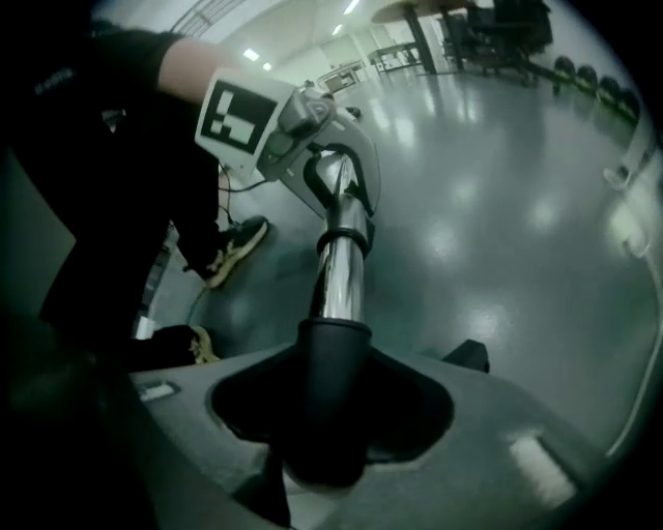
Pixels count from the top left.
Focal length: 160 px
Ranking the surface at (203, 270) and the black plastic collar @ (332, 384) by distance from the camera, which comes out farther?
The surface at (203, 270).

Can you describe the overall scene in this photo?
A fisheye view shows a large indoor room with a shiny grey-green floor and bright ceiling lights. A person in dark clothes is at the left, beside a shiny metal tube with black fittings and a grey device carrying a printed marker. Tables and a black chair are in the background.

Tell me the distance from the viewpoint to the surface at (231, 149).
10.6 cm.

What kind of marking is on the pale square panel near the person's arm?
A black-and-white square fiducial marker

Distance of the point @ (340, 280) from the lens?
11.3 cm.

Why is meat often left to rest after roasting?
Resting lets the juices settle so that less is lost when the meat is cut.

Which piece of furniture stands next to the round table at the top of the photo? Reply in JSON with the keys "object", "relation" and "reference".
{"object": "black chair", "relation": "next to", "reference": "round table"}

